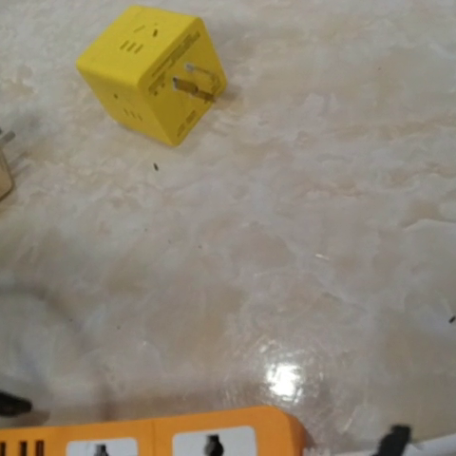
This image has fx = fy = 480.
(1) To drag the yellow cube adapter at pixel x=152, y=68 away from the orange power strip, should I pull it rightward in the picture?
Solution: No
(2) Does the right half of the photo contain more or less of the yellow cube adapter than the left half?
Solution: Less
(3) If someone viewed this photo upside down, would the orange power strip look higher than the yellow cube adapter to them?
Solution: Yes
